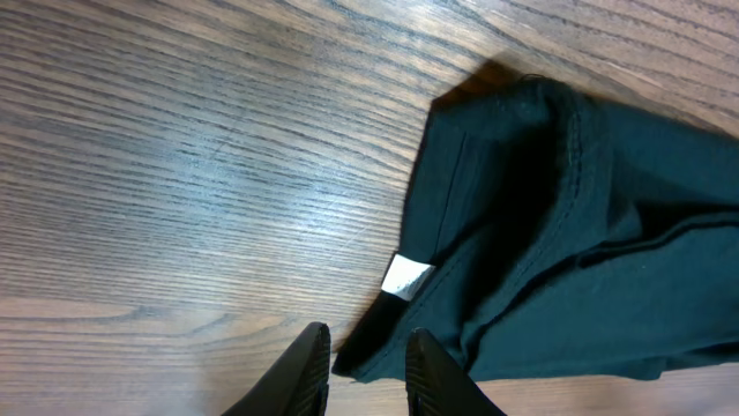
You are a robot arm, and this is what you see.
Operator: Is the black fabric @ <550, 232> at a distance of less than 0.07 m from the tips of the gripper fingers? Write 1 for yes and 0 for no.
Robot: 0
